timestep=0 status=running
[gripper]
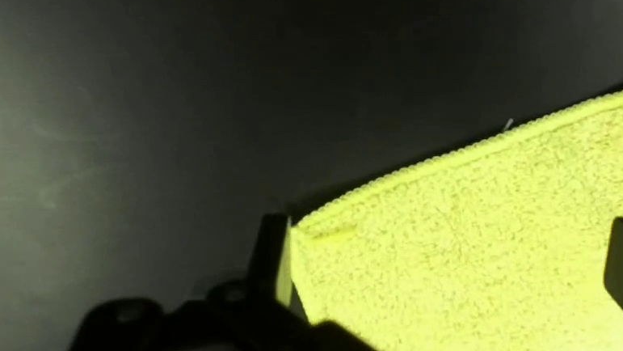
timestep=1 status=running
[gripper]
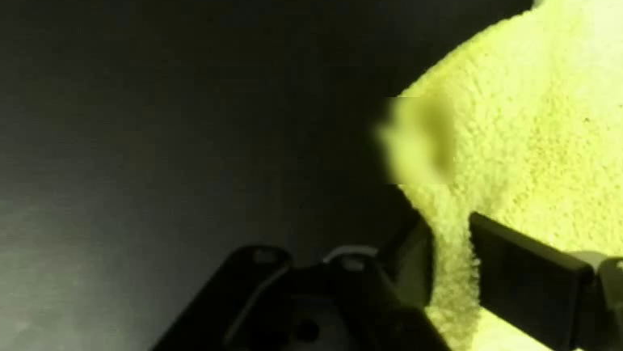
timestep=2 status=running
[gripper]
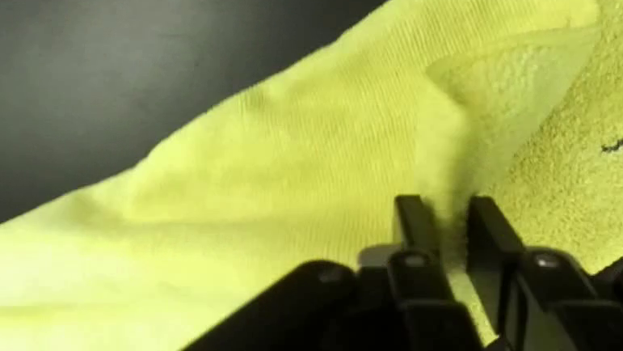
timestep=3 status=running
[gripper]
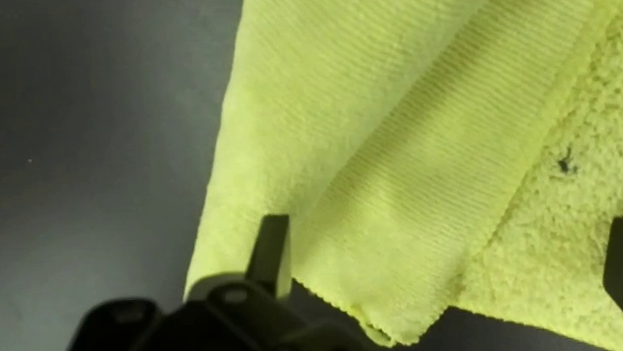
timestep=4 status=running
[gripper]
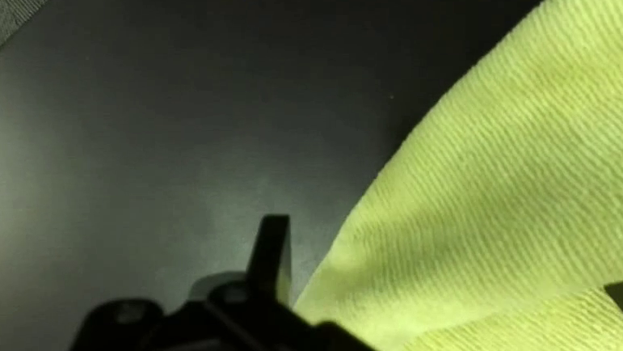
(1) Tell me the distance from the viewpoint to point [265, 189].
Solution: I'd estimate 0.204 meters.
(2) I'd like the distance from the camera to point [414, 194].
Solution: That's 0.160 meters.
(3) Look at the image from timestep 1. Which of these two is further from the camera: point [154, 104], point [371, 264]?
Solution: Point [154, 104] is farther.
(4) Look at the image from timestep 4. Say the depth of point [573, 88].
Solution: Roughly 0.141 meters from the viewpoint.
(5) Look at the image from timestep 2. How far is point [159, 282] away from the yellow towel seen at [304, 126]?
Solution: Looks like 0.100 meters.
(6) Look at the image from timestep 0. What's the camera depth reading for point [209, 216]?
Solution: Approximately 0.235 meters.
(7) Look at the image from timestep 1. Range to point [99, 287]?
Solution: About 0.209 meters.
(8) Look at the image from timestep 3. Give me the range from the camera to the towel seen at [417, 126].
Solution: Around 0.156 meters.
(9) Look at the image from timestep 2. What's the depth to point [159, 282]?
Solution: Around 0.280 meters.
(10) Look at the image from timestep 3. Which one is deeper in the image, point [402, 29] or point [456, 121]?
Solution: Point [456, 121], it's more distant.
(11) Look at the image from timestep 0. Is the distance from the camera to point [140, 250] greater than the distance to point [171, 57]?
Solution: Yes
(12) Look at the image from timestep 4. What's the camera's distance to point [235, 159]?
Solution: Estimated at 0.205 meters.
